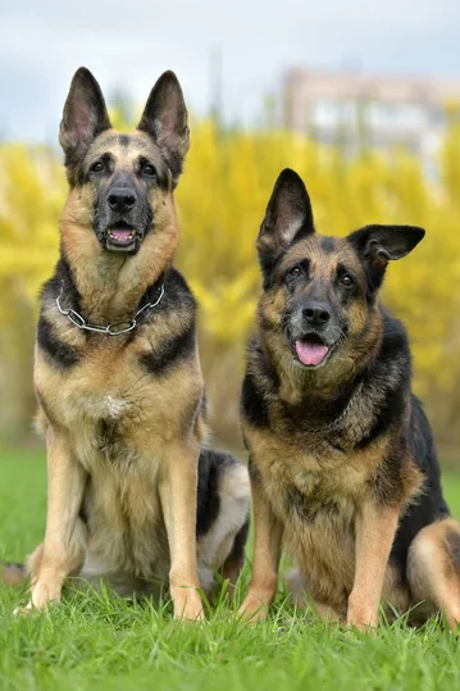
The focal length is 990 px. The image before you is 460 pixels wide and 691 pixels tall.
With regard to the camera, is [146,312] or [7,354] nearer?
[146,312]

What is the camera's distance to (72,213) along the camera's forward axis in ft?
15.1

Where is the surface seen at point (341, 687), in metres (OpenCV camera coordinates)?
(0.33, 1.03, 2.96)

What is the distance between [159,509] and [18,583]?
0.79 metres

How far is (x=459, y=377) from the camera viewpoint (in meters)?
14.6

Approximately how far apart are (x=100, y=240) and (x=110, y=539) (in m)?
1.42

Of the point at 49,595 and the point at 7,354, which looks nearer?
the point at 49,595

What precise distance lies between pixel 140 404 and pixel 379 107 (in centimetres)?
4106

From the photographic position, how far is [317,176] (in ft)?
47.3

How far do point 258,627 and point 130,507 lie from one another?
3.47 feet

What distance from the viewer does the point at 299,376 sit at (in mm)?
4434

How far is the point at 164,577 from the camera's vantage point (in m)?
4.85

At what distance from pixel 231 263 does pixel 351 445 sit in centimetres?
1043

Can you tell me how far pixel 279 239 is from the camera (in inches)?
183

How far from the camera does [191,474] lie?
4494 millimetres

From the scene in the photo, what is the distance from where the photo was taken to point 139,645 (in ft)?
11.2

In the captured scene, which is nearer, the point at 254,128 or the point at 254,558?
the point at 254,558

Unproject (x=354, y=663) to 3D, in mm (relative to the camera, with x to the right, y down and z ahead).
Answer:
(416, 1063, 3299)

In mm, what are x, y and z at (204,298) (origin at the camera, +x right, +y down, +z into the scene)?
(-354, -654, 13683)

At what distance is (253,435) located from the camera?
4479 millimetres

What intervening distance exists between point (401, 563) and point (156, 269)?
1.78m
